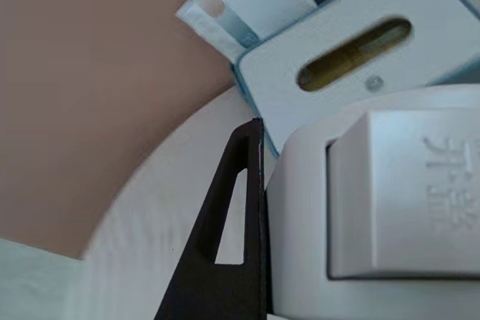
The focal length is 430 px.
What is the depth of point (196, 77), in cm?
46.6
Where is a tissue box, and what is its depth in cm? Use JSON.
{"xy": [398, 36], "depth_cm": 32.1}
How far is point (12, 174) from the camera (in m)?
0.509
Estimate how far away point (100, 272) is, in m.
0.437
